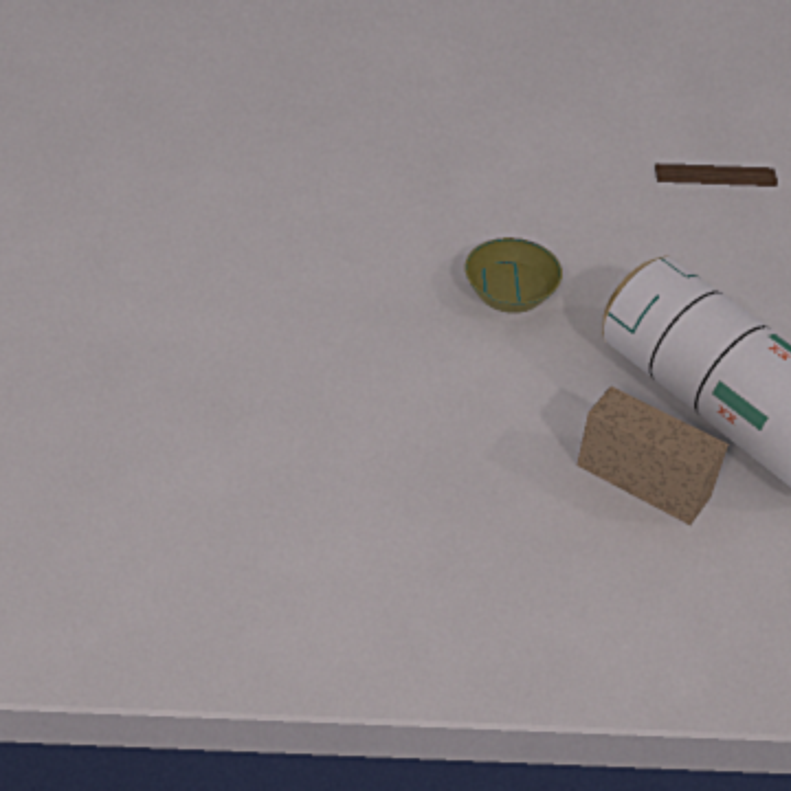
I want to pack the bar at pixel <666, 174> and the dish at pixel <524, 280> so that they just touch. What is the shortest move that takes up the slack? 105 mm
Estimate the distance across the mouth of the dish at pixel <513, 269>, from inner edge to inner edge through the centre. 49 mm
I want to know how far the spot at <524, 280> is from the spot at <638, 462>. 151 mm
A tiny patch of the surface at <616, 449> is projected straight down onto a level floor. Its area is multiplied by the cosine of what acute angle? 90 degrees
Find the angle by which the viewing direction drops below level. 47 degrees
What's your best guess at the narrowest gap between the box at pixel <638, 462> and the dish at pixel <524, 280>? 86 mm
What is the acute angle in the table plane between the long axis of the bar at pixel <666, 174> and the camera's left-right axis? 1 degree
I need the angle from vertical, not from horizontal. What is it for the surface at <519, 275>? 89 degrees
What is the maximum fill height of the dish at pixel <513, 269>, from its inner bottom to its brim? 11 mm
